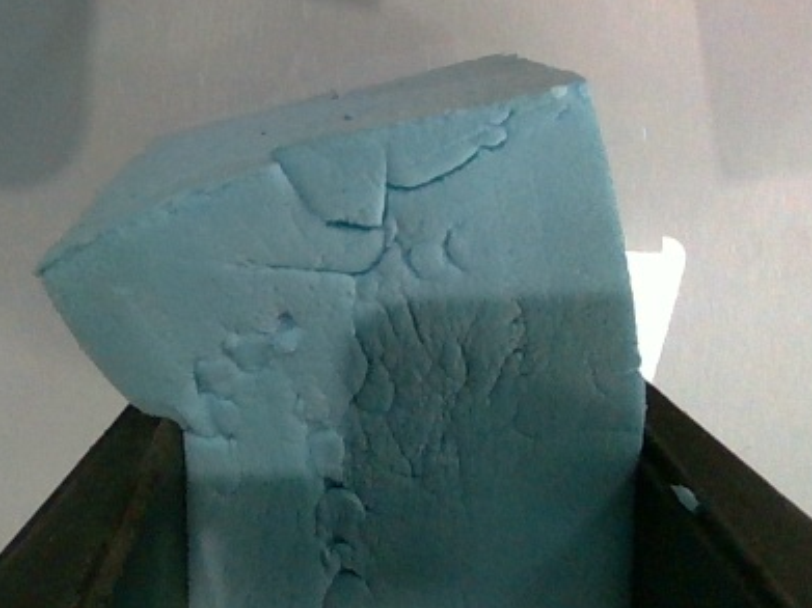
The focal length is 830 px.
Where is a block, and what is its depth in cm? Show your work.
Pixel: (364, 287)
Endpoints: (186, 433), (635, 337)
Size in the image = √((635 - 186)² + (433 - 337)²) = 459 px
Physical size ≈ 4.5 cm
Distance = focal length × physical size / size in the image = 830 × 4.5 / 459 = 8.1 cm
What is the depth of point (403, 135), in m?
0.077
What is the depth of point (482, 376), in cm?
8.1
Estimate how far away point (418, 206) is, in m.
0.079
